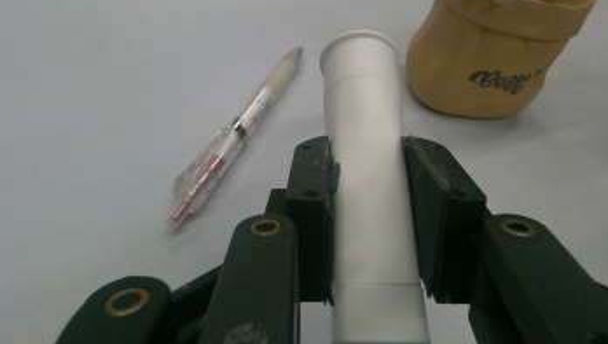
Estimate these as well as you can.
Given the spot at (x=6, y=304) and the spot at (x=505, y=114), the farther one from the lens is the spot at (x=505, y=114).
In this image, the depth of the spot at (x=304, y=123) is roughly 214 millimetres.
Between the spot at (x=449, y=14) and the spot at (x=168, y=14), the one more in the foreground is the spot at (x=449, y=14).
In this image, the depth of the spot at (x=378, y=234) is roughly 78 millimetres.
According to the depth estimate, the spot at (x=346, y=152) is 89 millimetres from the camera.
